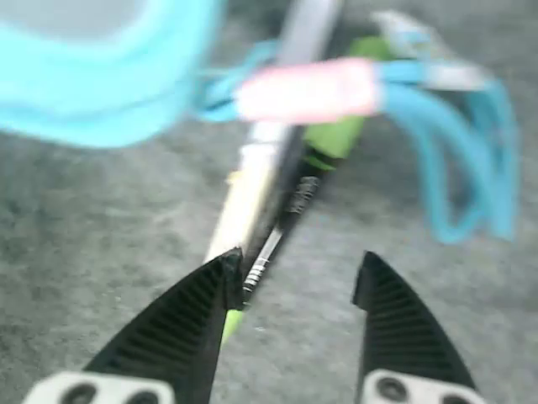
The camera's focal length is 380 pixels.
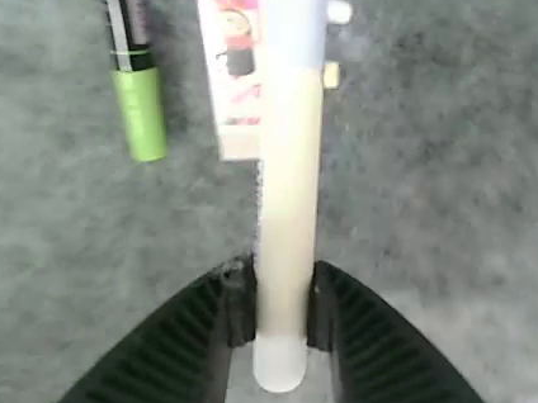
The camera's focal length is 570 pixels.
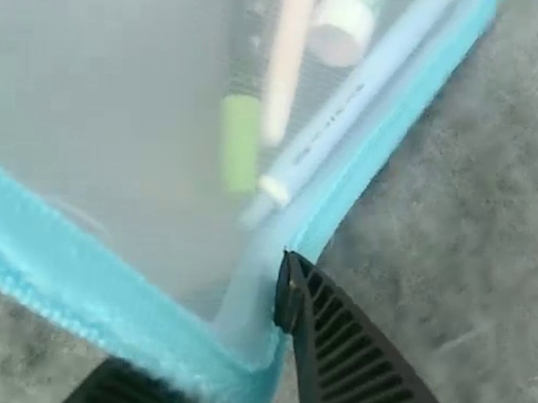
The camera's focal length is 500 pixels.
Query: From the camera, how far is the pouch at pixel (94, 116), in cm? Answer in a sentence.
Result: The depth is 14.5 cm.
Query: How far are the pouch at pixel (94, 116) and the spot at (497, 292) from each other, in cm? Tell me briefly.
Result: About 15.5 cm.
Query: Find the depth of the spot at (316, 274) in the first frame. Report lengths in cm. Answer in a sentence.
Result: It's about 16.0 cm away.
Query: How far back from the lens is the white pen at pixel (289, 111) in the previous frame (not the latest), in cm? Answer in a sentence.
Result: The white pen at pixel (289, 111) in the previous frame (not the latest) sits about 11.7 cm away.
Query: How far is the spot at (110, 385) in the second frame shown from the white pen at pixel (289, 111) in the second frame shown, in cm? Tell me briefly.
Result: Just about 6.0 cm.
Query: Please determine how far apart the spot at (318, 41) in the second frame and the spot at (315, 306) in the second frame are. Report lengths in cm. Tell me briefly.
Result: Looks like 5.6 cm.
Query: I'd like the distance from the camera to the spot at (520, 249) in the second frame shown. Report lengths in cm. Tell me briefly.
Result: Approximately 16.9 cm.
